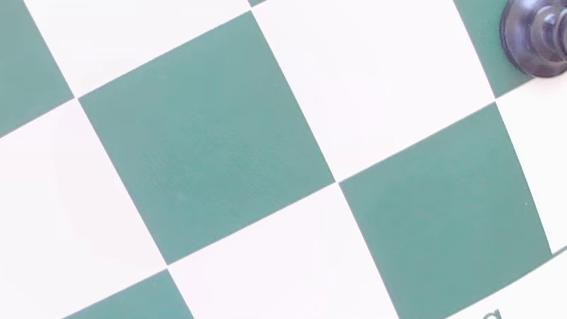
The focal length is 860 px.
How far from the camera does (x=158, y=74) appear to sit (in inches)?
6.23

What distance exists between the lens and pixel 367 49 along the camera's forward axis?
162mm

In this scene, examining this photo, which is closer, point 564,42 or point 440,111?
point 564,42

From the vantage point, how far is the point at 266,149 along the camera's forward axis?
0.536ft

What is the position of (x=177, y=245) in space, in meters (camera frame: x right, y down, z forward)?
(-0.020, 0.017, 0.164)

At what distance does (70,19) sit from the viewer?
154mm

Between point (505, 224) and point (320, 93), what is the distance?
0.048 meters

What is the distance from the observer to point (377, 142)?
0.166 m

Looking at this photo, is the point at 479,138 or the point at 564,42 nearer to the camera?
the point at 564,42

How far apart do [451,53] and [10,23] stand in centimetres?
8.5

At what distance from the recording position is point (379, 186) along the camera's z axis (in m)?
0.167

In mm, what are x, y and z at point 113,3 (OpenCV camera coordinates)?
(-31, -29, 155)

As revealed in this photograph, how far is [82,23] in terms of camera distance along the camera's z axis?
155 millimetres

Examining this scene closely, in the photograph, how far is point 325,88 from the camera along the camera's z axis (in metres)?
0.163

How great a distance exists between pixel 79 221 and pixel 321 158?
1.89 inches

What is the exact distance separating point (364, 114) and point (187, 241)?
0.138 ft

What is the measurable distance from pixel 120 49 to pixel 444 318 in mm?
86

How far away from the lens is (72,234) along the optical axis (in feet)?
0.529

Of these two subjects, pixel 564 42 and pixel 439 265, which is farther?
pixel 439 265

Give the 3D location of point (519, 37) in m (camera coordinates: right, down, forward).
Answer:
(0.047, -0.024, 0.161)
